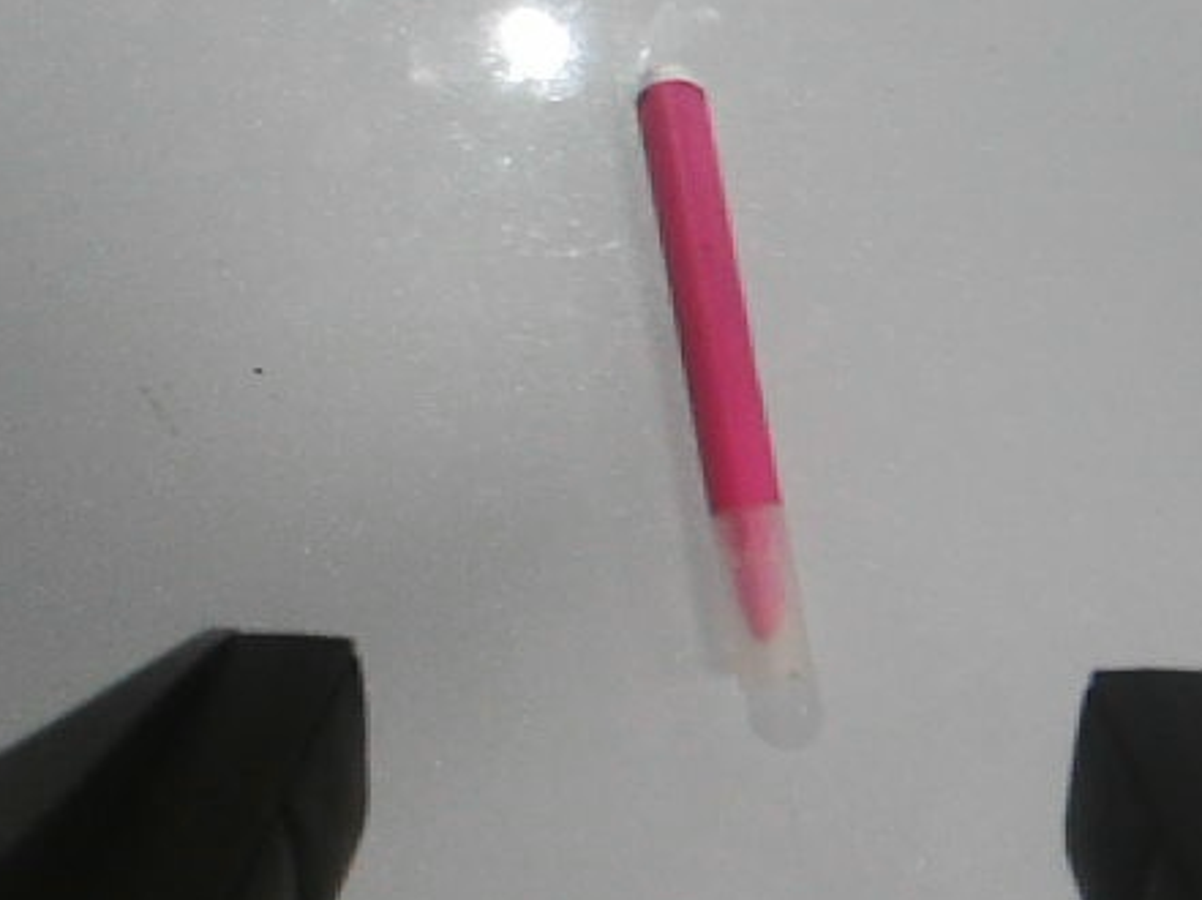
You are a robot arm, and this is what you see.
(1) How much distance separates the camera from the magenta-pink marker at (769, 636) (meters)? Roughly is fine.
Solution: Depth: 0.28 meters.
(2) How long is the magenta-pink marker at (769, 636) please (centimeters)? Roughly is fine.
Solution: It measures roughly 13 centimeters.
